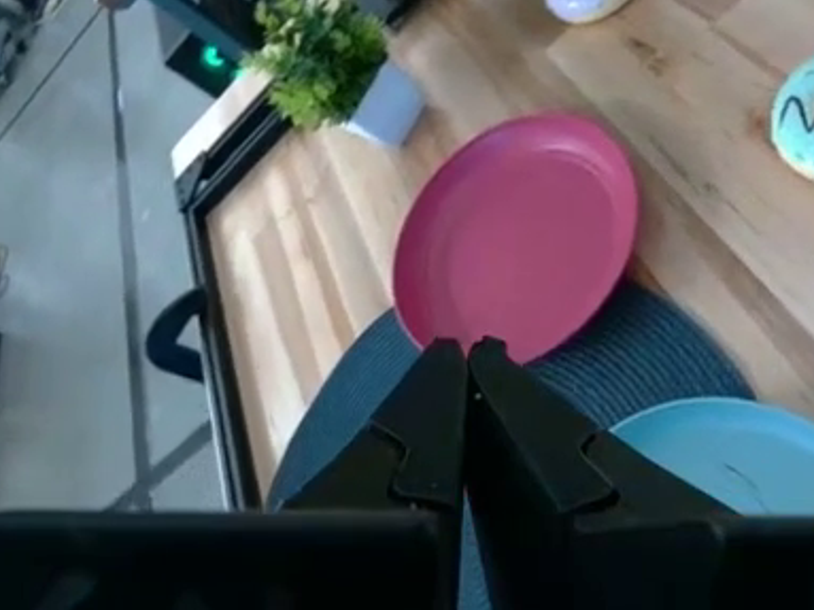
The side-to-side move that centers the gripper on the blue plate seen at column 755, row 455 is 16 cm right.
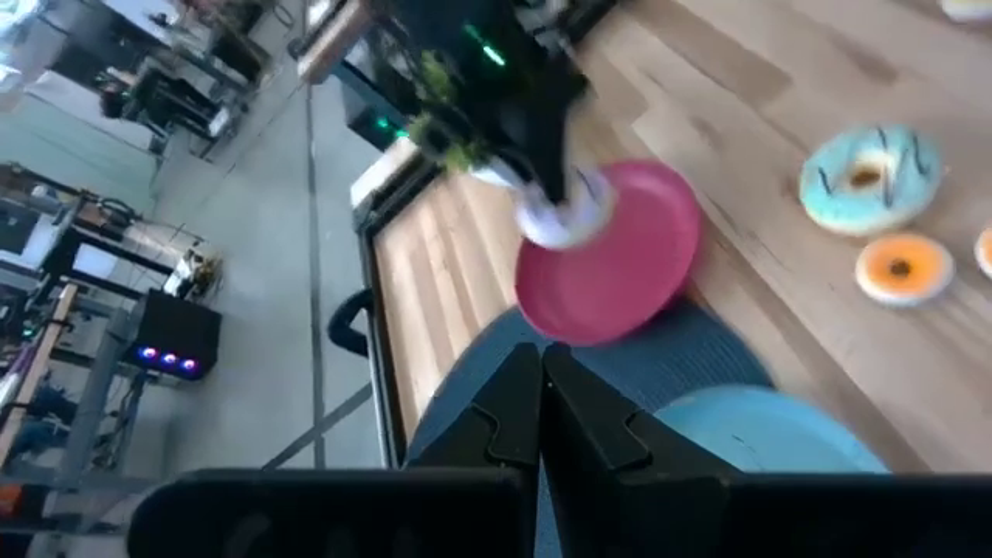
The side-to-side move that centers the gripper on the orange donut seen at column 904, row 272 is 26 cm right.
